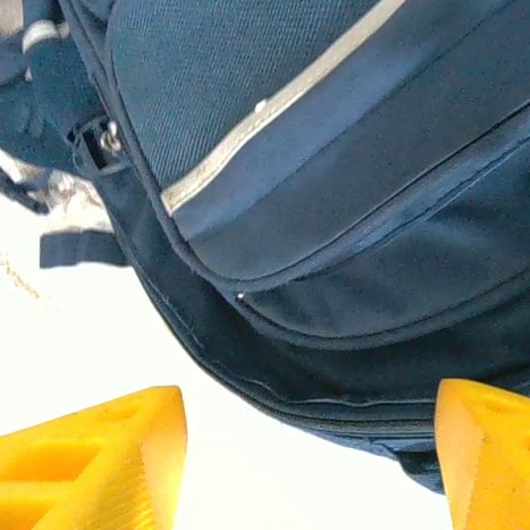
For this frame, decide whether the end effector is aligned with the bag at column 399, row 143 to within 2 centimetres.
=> no
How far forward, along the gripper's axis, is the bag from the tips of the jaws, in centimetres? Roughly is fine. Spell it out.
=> seven centimetres
